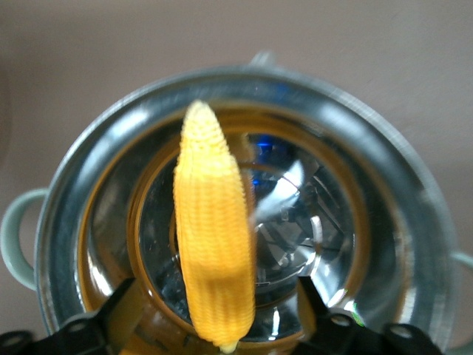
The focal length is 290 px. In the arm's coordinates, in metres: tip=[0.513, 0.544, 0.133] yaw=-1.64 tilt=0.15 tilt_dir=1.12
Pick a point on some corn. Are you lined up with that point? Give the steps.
Corn: at (214, 244)
Going straight down, the gripper lands at: (222, 277)
Gap right in the picture ≈ -0.003 m
Gap up in the picture ≈ 0.021 m
Picture right, in the arm's axes = (cos(yaw), sin(yaw)) = (cos(-1.64), sin(-1.64)) = (-0.069, -0.998)
Picture up, in the arm's axes = (-sin(yaw), cos(yaw)) = (0.998, -0.069)
Move = gap right × picture right + gap up × picture up = -0.003 × (-0.069, -0.998) + 0.021 × (0.998, -0.069) = (0.021, 0.002) m
New position = tip + move = (0.513, 0.544) + (0.021, 0.002) = (0.534, 0.546) m
Distance to move = √(0.021² + 0.002²) = 0.021 m
Lined up (within 0.02 m)? 0.021 ≥ 0.02, so no
